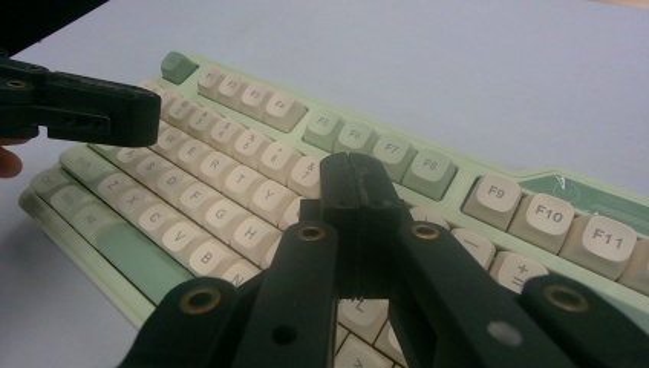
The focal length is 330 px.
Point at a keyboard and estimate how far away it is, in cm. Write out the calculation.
Location: (163, 213)
Edge pixels: (29, 188), (631, 193)
Span in the image = √((631 - 29)² + (193 - 188)²) = 602 px
Real span ≈ 29.2 cm
Depth = focal length · real span / span in the image = 330 · 29.2 / 602 = 16.0 cm
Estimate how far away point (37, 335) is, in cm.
16.4
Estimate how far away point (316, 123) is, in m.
0.17
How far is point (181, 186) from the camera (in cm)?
16.6
